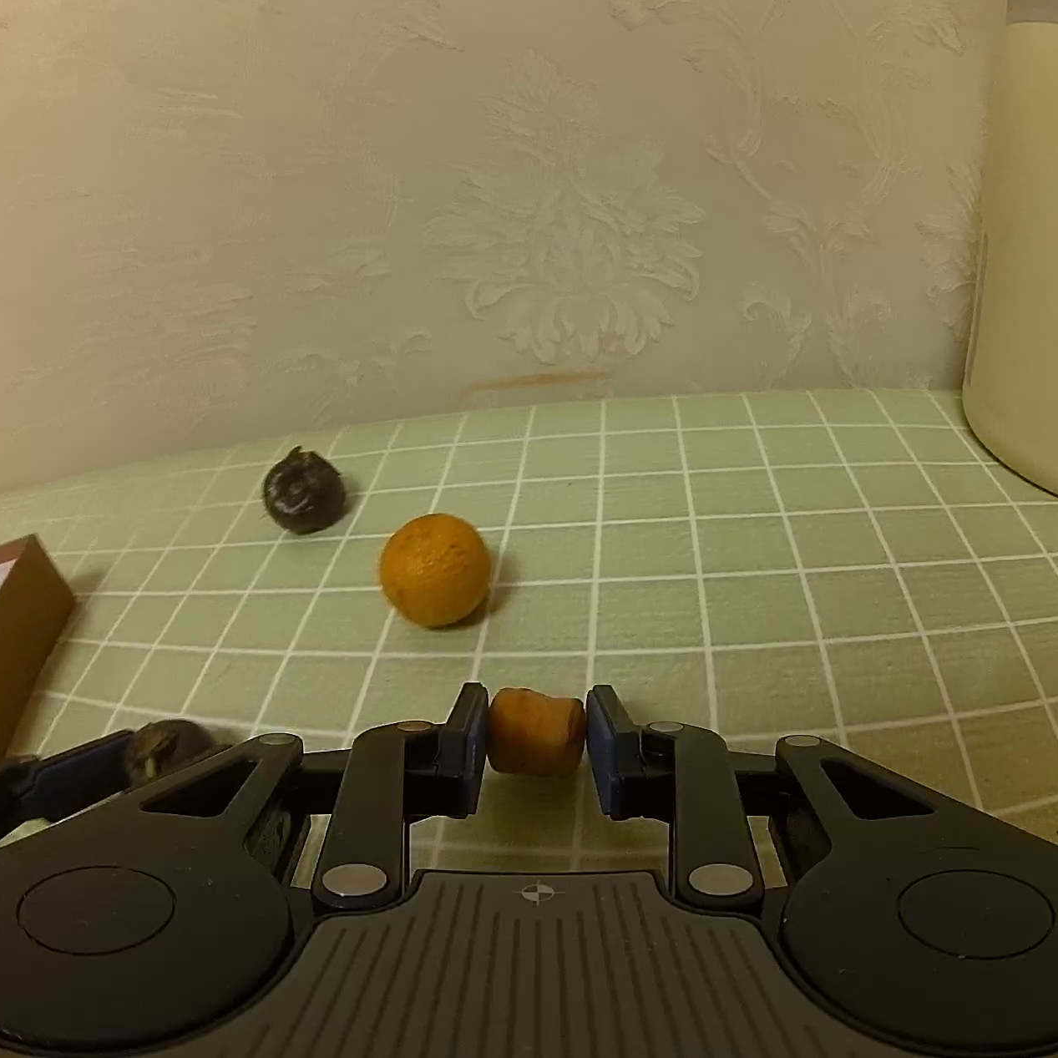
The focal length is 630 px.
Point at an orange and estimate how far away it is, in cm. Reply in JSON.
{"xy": [434, 562], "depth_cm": 20.1}
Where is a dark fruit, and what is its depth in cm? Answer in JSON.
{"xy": [304, 490], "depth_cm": 27.5}
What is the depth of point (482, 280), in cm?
32.2
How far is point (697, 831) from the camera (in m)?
0.07
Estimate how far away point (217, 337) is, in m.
0.35
